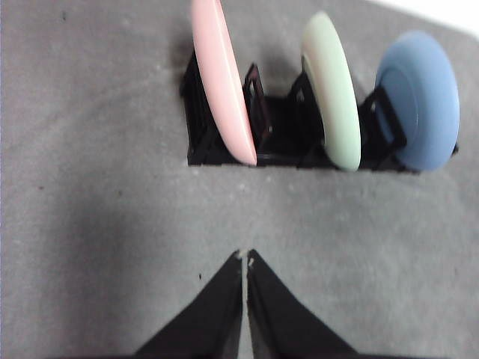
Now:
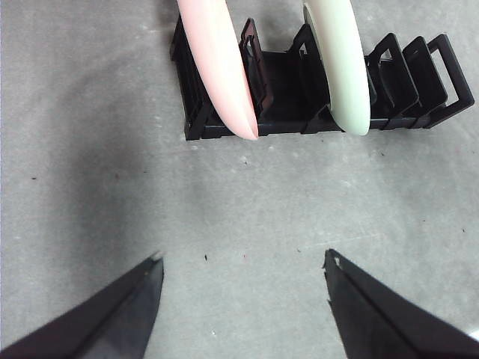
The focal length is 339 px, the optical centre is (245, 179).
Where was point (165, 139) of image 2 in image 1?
[169, 163]
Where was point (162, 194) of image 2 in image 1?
[162, 212]
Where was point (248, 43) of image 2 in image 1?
[251, 85]
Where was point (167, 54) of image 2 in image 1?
[176, 91]
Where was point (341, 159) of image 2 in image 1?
[334, 195]
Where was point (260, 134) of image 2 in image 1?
[258, 165]
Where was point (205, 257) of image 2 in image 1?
[199, 276]
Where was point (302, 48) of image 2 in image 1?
[299, 93]
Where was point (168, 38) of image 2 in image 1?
[179, 78]
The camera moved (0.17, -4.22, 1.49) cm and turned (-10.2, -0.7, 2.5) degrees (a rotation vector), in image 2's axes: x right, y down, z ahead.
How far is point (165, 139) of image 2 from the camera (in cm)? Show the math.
In image 1: (169, 163)
Lens distortion: small
With the camera's turn undone = (169, 163) rotated by (10.2, 0.7, -2.5) degrees = (170, 105)
Shift in y = 105 - 139 = -34 px
Pixels from centre = 105 - 179 = -74 px
Depth = (focal length * move down - pixels from centre * move ahead) / shift = (339 * (-4.22) - (-74) * 1.49) / (-34) = (-1430.58 - (-110.26)) / (-34) = -1320.32 / (-34) = 38.8 cm
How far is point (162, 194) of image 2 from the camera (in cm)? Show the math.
In image 1: (162, 212)
Lens distortion: small
With the camera's turn undone = (162, 212) rotated by (10.2, 0.7, -2.5) degrees = (167, 155)
Shift in y = 155 - 194 = -39 px
Pixels from centre = 155 - 179 = -24 px
Depth = (focal length * move down - pixels from centre * move ahead) / shift = (339 * (-4.22) - (-24) * 1.49) / (-39) = (-1430.58 - (-35.76)) / (-39) = -1394.82 / (-39) = 35.8 cm
